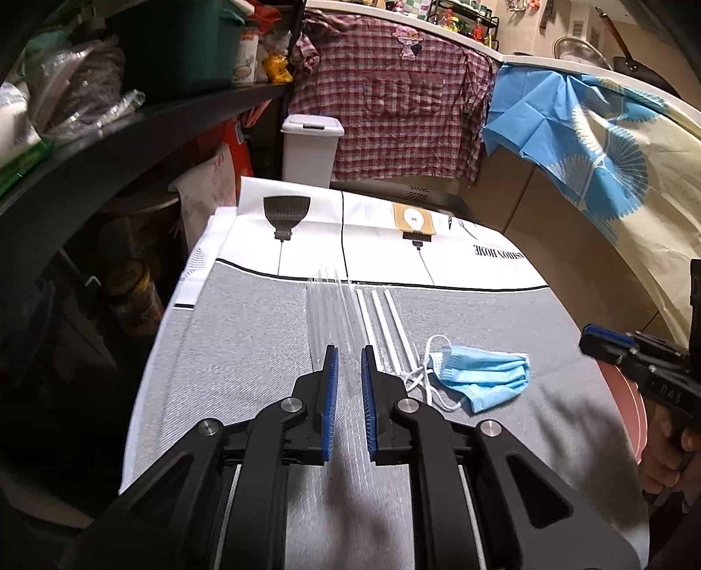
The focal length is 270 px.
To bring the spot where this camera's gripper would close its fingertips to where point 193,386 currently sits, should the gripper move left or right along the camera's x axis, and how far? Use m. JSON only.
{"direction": "left", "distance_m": 0.102}

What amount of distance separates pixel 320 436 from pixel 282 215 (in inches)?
10.81

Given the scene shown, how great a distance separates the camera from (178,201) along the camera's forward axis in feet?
1.062

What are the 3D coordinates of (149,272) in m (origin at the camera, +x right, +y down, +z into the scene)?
(-0.255, -0.017, 0.271)

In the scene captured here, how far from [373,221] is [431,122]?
2.822 ft

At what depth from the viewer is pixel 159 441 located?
11.2cm

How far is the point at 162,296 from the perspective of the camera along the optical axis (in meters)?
0.327

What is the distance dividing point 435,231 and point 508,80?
922 mm

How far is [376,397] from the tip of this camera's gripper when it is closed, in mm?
50

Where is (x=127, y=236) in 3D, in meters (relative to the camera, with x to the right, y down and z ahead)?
(-0.333, -0.073, 0.294)

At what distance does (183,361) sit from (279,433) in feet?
0.428

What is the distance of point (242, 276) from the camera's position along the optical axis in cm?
22.9

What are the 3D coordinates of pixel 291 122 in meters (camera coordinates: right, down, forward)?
(-0.182, -0.492, 0.697)

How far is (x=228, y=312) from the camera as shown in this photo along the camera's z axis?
19.5 cm

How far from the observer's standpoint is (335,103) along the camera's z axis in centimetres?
83.4

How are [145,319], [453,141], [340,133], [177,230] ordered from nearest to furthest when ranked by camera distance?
[145,319]
[177,230]
[340,133]
[453,141]

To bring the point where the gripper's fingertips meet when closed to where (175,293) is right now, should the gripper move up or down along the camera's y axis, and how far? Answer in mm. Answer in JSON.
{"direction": "up", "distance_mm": 28}

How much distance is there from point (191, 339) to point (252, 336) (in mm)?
47

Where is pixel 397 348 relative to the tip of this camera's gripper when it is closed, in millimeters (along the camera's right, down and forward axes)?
(38, 17, 84)

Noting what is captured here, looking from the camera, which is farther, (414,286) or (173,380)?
(414,286)

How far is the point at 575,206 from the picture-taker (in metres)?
0.526

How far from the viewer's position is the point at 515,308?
0.282 m

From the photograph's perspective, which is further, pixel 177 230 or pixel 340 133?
pixel 340 133

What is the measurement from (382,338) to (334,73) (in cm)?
96.7

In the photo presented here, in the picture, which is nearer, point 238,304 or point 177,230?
point 238,304

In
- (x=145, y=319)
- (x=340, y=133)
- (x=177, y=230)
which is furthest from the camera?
(x=340, y=133)

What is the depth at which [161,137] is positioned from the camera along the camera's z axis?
15.2 centimetres
